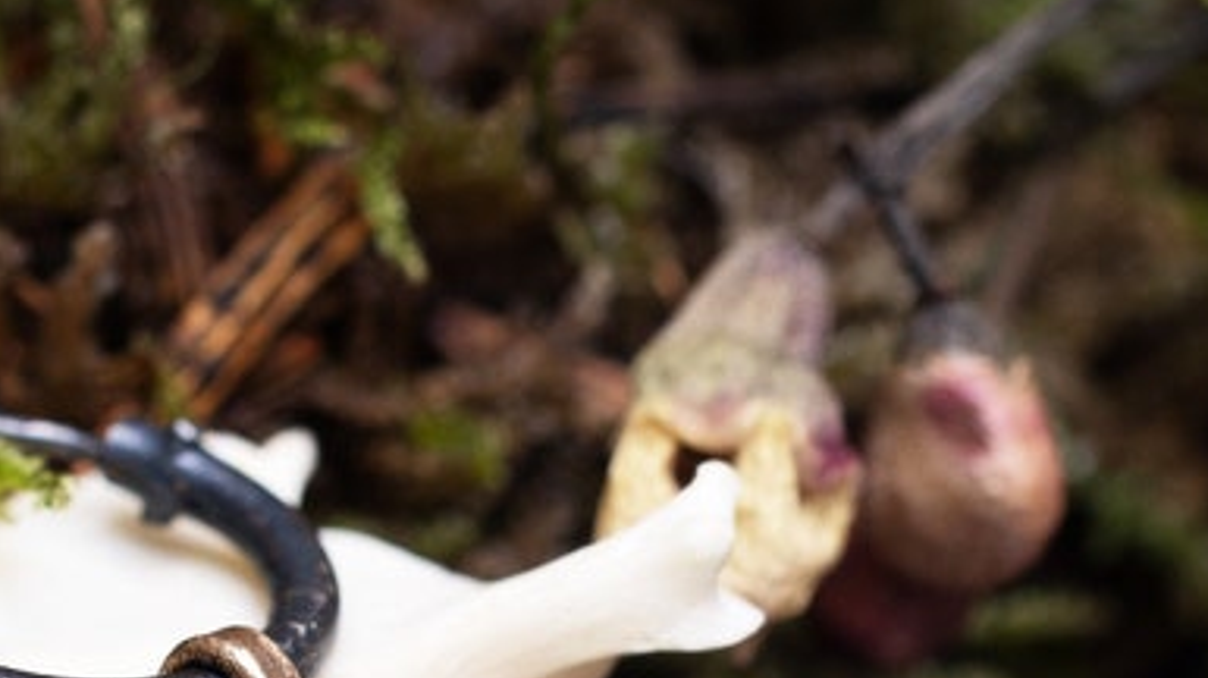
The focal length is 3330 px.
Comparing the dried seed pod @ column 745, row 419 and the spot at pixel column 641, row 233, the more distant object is the spot at pixel column 641, row 233.
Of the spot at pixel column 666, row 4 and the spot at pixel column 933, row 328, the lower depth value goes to the spot at pixel column 933, row 328.
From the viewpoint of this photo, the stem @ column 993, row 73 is 0.141 meters away.
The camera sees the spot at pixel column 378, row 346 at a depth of 0.148 meters.
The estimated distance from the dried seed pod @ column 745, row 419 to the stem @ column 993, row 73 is 0.023 meters.
